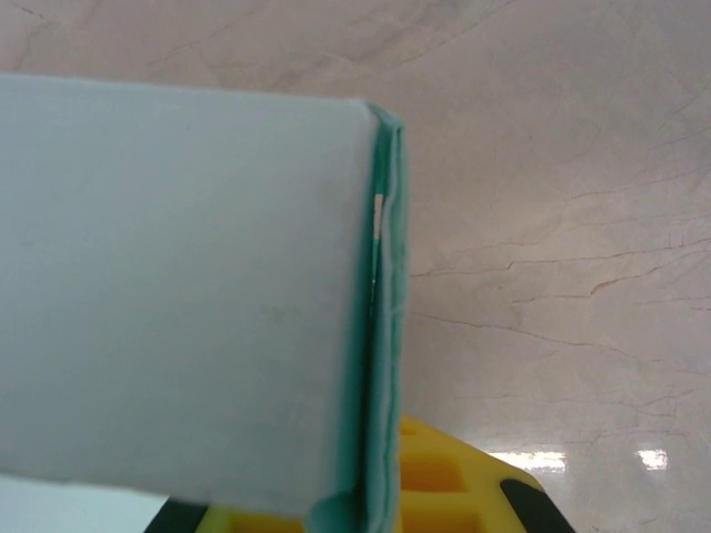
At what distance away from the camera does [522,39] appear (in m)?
0.184

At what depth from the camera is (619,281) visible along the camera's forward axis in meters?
0.180

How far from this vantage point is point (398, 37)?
7.82 inches

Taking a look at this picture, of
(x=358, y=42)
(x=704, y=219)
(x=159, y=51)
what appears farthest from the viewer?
(x=159, y=51)

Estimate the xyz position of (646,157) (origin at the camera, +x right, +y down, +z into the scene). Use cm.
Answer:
(11.9, -4.5, 17.4)

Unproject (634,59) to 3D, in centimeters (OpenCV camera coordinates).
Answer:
(11.4, -8.4, 17.3)

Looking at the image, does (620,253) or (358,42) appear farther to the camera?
(358,42)

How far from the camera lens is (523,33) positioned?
184 mm

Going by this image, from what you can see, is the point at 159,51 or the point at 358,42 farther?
the point at 159,51

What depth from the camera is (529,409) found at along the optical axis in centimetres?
19.3

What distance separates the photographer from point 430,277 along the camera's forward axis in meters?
0.202

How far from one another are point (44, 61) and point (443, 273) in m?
0.262

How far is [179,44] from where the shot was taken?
0.758 ft

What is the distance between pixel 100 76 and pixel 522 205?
0.238 metres

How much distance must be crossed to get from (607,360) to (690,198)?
0.238ft

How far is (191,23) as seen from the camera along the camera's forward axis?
22.8 centimetres

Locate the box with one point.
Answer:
(179, 279)
